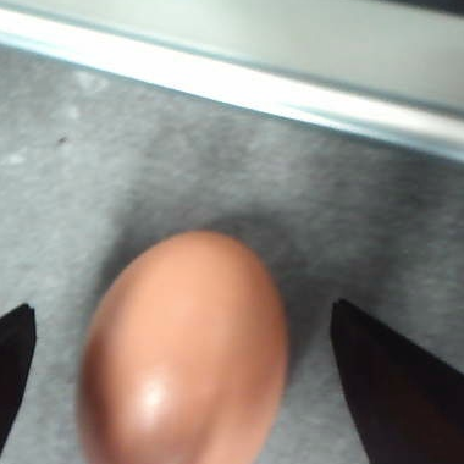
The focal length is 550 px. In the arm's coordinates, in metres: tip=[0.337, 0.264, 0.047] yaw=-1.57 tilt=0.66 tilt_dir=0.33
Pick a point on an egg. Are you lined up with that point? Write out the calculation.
Egg: pixel (186, 359)
Where the gripper would land if it went straight down: (187, 319)
Offset right in the picture ≈ 0.004 m
Offset up in the picture ≈ -0.008 m
Picture right, in the arm's axes = (cos(yaw), sin(yaw)) = (cos(-1.57), sin(-1.57)) = (0.001, -1.000)
Picture up, in the arm's axes = (-sin(yaw), cos(yaw)) = (1.000, 0.001)
Move = offset right * picture right + offset up * picture up = 0.004 * (0.001, -1.000) + (-0.008) * (1.000, 0.001) = (-0.008, -0.004) m
Goal = tip + move = (0.337, 0.264) + (-0.008, -0.004) = (0.329, 0.260) m
Length of the move = sqrt((-0.008)^2 + (-0.004)^2) = 0.009 m
Lined up (within 0.02 m)? 0.009 < 0.02, so yes
